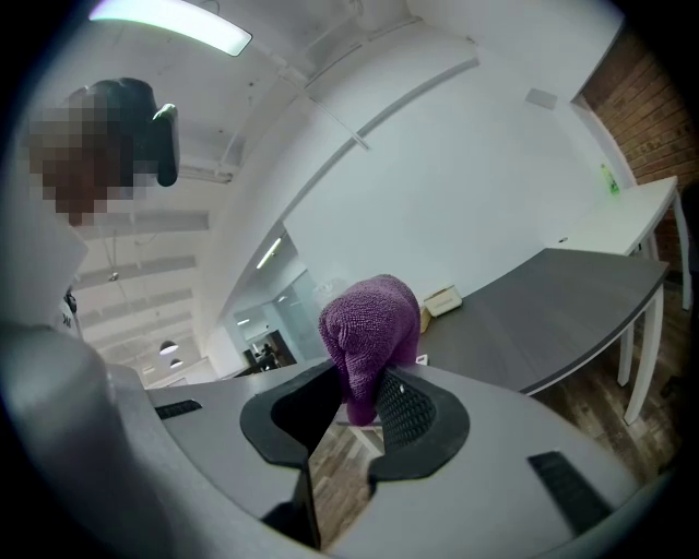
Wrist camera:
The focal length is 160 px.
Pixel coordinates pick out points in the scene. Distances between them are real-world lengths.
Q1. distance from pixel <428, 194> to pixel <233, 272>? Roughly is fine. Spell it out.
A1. Eight feet.

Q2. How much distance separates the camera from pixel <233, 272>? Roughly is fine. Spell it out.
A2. Seven feet.

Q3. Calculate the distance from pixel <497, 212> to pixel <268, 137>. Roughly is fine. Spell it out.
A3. Eight feet.

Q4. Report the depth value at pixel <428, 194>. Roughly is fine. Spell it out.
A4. Three feet.

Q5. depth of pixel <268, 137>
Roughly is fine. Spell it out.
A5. Five feet.

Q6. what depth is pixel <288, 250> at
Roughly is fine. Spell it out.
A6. Twelve feet.

